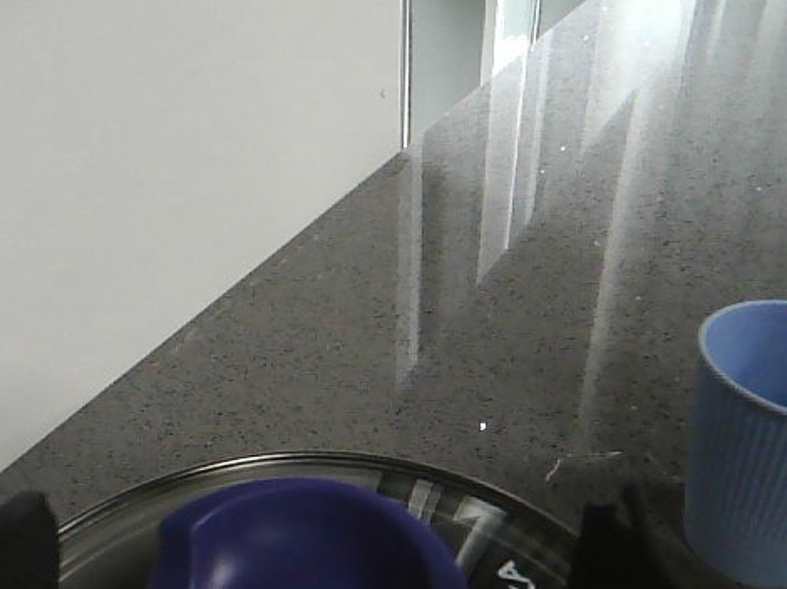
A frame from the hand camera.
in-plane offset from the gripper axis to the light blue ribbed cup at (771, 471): right: 7 in; down: 4 in
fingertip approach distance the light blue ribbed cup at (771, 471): 7 in
